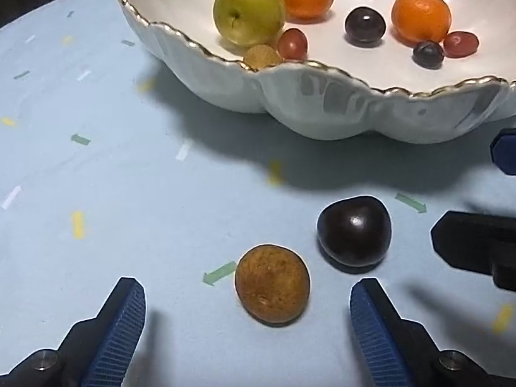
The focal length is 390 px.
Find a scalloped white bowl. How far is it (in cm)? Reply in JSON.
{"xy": [347, 89], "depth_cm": 12.2}
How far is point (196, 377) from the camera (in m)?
0.120
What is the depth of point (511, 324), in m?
0.119
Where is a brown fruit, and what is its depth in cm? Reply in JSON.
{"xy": [270, 278], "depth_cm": 12.4}
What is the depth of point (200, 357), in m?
0.125
